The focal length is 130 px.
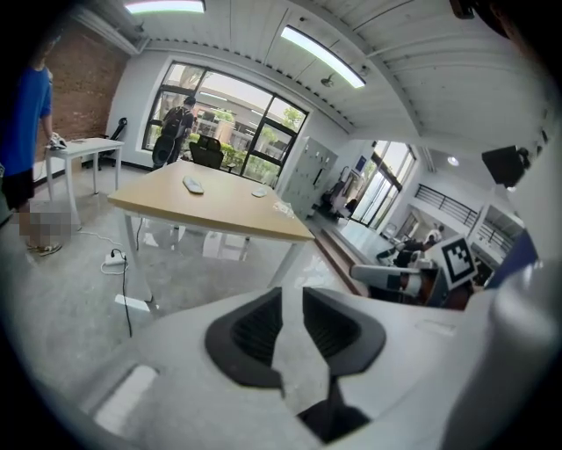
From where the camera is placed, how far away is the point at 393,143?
3764 mm

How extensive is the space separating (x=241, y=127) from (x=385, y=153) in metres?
4.917

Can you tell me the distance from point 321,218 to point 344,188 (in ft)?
3.362

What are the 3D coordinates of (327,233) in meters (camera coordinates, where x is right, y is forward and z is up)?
(0.907, 2.740, -0.221)

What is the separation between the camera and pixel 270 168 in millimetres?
3211

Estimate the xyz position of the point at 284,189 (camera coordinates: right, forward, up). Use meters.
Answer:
(-0.011, 2.812, 0.731)

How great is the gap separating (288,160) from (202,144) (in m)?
2.081

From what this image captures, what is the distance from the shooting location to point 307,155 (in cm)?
256.4

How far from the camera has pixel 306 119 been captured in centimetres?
268.5

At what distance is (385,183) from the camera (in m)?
4.691

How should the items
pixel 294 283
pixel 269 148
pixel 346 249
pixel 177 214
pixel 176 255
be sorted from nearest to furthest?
pixel 177 214, pixel 176 255, pixel 294 283, pixel 346 249, pixel 269 148

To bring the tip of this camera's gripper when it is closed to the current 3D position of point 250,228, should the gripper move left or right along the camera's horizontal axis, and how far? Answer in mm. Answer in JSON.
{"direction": "left", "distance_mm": 156}

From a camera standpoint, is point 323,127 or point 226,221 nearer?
point 226,221

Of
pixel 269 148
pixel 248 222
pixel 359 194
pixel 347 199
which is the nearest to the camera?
pixel 248 222

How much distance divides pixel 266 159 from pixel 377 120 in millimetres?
2647

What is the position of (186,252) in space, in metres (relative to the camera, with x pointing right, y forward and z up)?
(-0.922, 1.051, -0.277)

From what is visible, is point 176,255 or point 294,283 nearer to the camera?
point 176,255

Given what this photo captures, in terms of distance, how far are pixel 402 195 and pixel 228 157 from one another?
23.929 ft

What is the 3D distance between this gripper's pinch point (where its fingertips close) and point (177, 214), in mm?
500

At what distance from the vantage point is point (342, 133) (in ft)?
9.427

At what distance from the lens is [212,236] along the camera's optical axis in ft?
4.611

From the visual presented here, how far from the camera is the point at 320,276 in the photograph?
1614 mm

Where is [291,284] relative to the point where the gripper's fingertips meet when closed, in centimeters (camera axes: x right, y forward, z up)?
(6.0, 119.8, -58.9)

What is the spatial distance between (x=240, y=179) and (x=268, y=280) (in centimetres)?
102.0

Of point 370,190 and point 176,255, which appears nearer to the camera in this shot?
point 176,255

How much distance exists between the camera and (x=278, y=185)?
3160mm

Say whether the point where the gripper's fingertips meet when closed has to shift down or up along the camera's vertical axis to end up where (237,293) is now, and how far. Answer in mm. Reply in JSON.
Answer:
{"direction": "down", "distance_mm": 524}
